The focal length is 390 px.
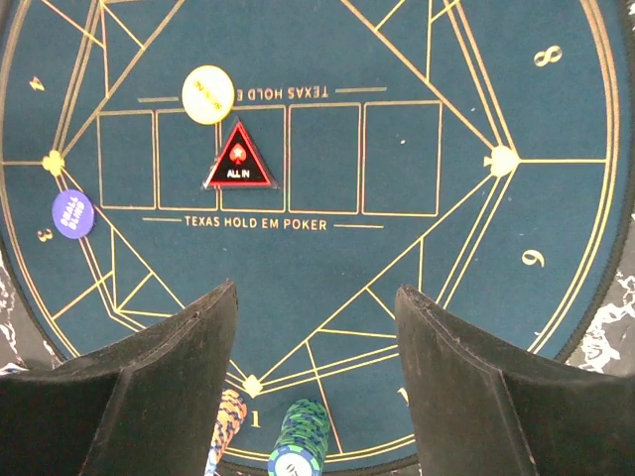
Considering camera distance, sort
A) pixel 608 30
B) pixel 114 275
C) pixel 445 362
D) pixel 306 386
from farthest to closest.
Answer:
pixel 114 275 > pixel 306 386 > pixel 608 30 > pixel 445 362

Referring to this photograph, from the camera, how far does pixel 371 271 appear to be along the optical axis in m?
0.325

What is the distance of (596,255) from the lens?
0.286 metres

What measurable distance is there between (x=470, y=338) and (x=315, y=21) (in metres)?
0.303

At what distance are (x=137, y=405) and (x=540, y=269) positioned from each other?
0.304 metres

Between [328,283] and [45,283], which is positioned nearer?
[328,283]

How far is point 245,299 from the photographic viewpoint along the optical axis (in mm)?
352

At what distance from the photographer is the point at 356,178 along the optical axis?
0.320 meters

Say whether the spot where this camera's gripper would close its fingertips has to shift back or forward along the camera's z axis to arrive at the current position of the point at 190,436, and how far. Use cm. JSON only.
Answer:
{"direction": "back", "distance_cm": 5.2}

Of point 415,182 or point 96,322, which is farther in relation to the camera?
point 96,322

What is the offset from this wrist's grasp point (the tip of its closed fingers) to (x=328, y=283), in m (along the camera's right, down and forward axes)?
(0.011, 0.015, 0.185)

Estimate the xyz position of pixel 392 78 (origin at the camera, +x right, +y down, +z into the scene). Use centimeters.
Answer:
(5.9, -12.9, 30.6)

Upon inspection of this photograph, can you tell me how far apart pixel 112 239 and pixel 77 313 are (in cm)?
9.1

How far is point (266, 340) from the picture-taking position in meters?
0.352

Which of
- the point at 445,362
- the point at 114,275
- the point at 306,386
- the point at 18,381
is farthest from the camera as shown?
the point at 114,275

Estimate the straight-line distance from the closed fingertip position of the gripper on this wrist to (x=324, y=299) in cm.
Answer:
19.0

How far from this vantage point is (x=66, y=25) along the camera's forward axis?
14.27 inches

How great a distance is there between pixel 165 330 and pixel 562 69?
318 millimetres

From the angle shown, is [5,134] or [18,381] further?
[5,134]

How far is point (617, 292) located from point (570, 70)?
0.168m

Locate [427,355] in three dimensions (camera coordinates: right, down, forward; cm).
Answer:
(2.9, 3.0, 10.4)

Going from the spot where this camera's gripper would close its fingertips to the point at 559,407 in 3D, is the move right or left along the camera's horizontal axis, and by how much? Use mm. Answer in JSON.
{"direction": "right", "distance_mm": 32}

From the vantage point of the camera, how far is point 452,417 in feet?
0.279

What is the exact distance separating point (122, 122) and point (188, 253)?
137 mm

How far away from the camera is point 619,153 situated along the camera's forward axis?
27.6cm

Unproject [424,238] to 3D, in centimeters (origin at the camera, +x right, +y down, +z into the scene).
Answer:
(8.5, -0.3, 31.3)

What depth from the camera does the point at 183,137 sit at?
1.146 feet
